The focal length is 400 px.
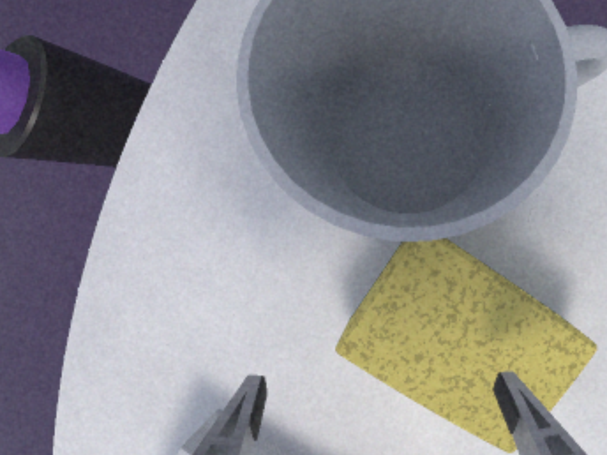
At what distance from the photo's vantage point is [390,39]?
0.147 meters

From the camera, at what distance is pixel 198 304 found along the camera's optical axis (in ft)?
0.691

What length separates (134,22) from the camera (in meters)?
0.968

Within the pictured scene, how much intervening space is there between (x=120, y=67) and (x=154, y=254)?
0.996m

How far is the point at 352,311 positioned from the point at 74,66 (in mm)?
254

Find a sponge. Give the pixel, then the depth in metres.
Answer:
[461, 337], 0.138 metres

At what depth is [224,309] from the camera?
20.7 centimetres

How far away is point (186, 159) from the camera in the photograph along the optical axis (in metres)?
0.207

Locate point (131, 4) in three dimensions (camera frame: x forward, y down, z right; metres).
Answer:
(0.970, -0.643, -0.520)

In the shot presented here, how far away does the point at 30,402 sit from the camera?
120.7 centimetres

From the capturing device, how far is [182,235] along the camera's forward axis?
0.690 ft

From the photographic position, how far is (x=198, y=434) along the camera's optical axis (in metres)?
0.184

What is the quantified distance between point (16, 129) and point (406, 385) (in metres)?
0.281

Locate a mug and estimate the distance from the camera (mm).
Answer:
(412, 82), 171 mm

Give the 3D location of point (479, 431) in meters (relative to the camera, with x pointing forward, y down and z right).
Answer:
(0.138, 0.085, 0.070)
